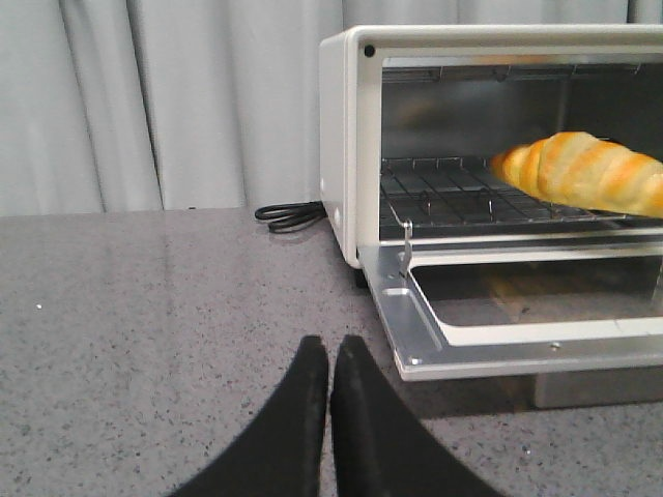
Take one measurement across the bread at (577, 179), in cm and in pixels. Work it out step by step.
True size ≈ 5.5 cm
Edge pixels: (573, 206), (586, 134)
Apparent size = √((586 − 573)² + (206 − 134)²) = 73 px
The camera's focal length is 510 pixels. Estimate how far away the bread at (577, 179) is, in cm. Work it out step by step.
Distance from the camera = focal length × true size ÷ apparent size = 510 × 5.5 ÷ 73 = 38.4 cm
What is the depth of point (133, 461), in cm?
24.3
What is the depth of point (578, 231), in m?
0.424
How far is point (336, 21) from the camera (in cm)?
62.0
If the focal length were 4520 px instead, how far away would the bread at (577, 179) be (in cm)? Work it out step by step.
Distance from the camera = focal length × true size ÷ apparent size = 4520 × 5.5 ÷ 73 = 340.5 cm
